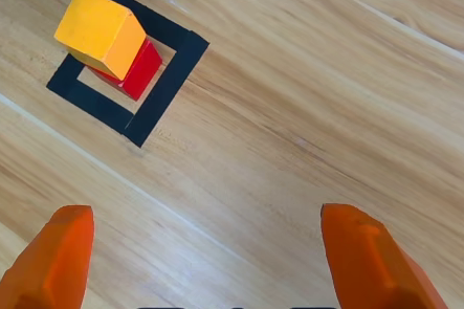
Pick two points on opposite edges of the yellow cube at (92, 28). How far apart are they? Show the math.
Physical size ≈ 5.3 cm
Endpoints: (64, 15), (137, 51)
Size in pixels = √((137 − 64)² + (51 − 15)²) = 81 px
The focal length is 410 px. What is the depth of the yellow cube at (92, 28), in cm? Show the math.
Depth = focal length × physical size / size in pixels = 410 × 5.3 / 81 = 26.8 cm
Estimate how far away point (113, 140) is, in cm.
34.1
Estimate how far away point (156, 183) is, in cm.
33.3
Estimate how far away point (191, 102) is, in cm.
33.3
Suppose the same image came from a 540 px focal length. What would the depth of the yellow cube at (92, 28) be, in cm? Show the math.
Depth = focal length × physical size / size in pixels = 540 × 5.3 / 81 = 35.3 cm
